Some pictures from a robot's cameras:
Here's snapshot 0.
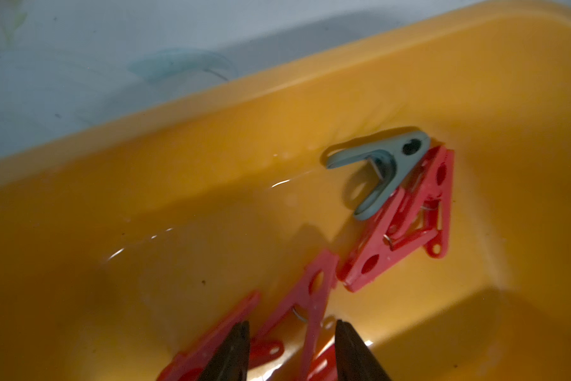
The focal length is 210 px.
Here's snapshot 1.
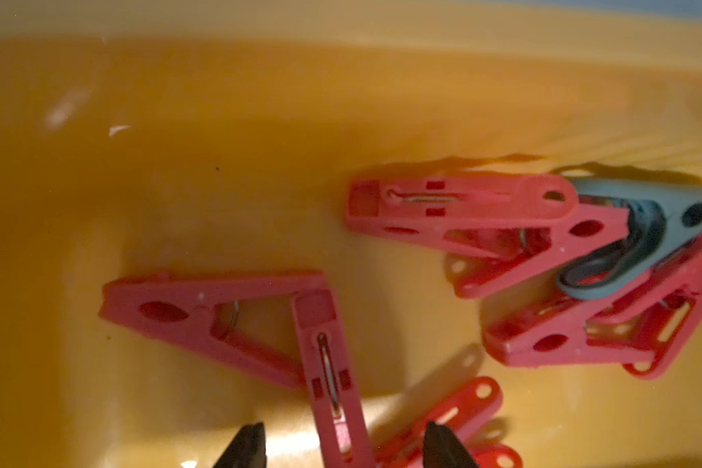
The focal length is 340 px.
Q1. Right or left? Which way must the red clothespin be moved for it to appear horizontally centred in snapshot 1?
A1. Left.

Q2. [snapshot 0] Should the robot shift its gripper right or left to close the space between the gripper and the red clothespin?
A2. Right.

